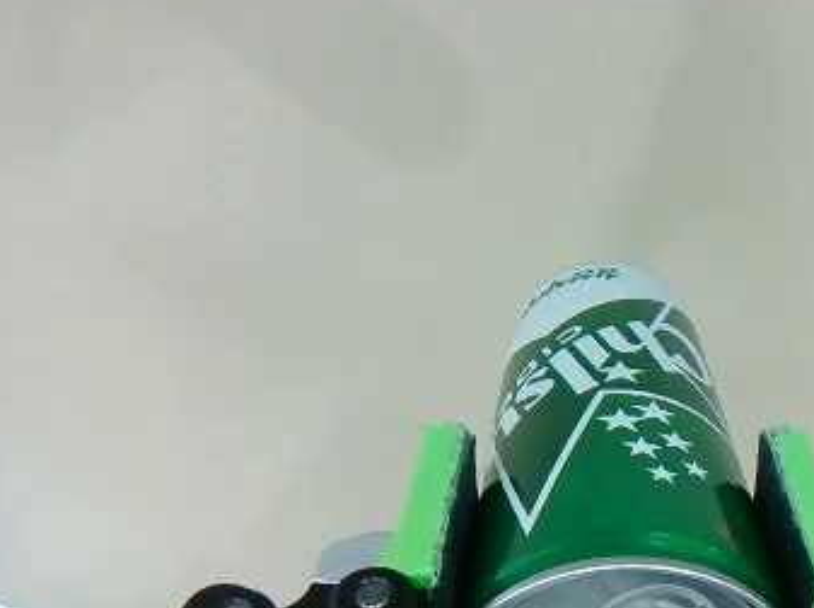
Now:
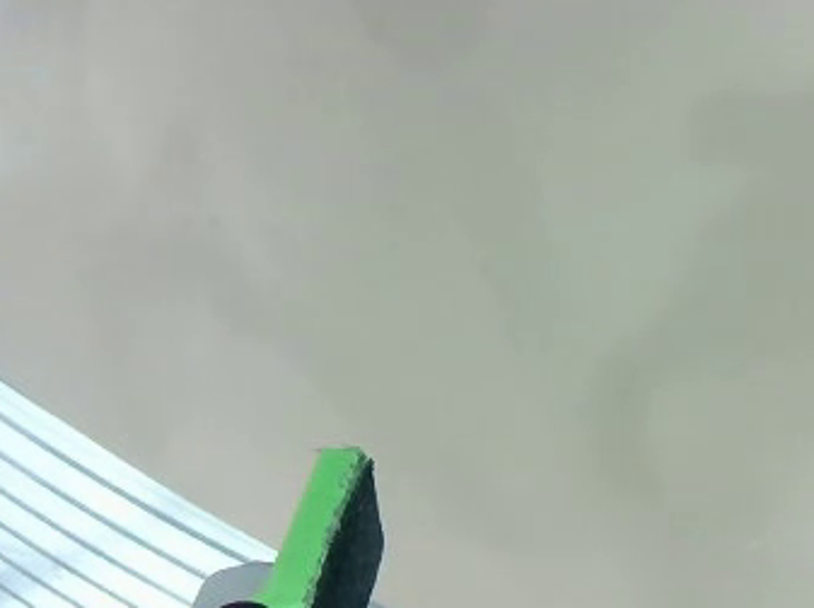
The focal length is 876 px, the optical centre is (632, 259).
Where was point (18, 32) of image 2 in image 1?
[21, 364]
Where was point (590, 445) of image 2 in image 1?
hidden
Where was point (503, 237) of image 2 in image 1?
[500, 408]
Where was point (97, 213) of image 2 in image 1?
[154, 493]
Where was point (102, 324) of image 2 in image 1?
[197, 578]
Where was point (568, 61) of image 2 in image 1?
[496, 236]
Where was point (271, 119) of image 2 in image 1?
[262, 374]
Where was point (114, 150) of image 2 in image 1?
[145, 439]
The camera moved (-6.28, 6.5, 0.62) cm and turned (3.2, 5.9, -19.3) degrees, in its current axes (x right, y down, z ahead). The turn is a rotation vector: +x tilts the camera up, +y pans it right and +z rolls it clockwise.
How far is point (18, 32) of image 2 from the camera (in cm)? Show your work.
Match in image 1: (21, 364)
Lens distortion: too large to triangulate
Depth by eye: about 32.0 cm
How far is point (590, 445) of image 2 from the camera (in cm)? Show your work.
Match in image 1: hidden, so can't triangulate
Depth by eye: about 37.1 cm
